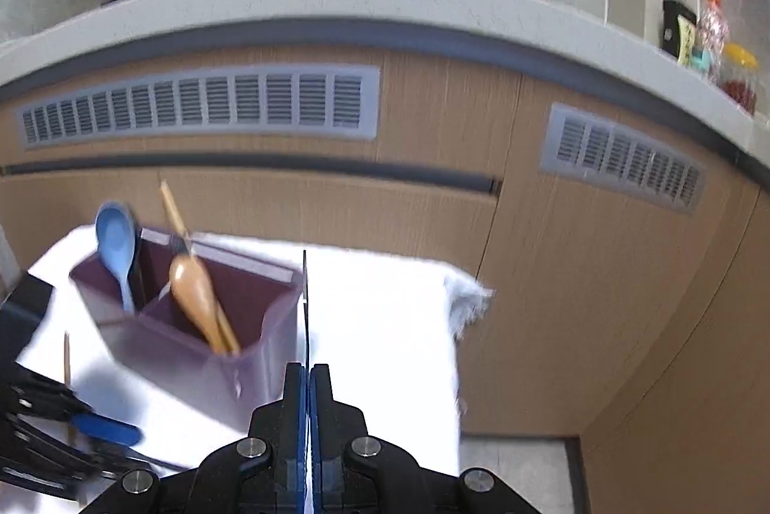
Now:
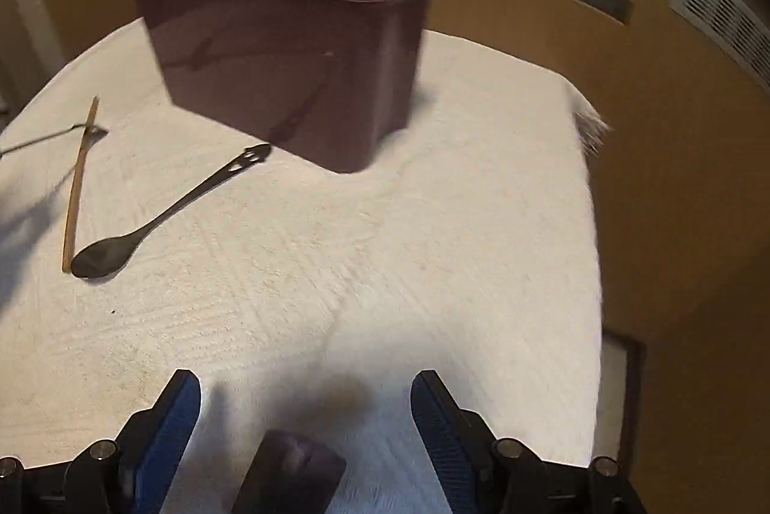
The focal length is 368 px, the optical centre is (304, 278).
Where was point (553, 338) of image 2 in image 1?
out of view
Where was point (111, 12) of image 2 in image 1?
[45, 216]
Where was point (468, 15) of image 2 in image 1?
[355, 226]
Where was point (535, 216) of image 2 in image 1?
[403, 440]
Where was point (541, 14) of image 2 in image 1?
[419, 211]
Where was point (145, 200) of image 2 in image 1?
hidden
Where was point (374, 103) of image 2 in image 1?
[264, 398]
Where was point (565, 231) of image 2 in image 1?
[430, 444]
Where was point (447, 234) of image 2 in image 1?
hidden
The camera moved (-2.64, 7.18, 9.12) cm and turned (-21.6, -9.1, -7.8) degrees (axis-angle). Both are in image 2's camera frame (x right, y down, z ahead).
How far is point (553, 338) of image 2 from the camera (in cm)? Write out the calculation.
Same point in image 1: out of view, so can't triangulate
Estimated depth: about 14.4 cm
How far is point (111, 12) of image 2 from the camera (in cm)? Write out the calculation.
Same point in image 1: (45, 216)
Lens distortion: too large to triangulate
Estimated depth: about 44.0 cm
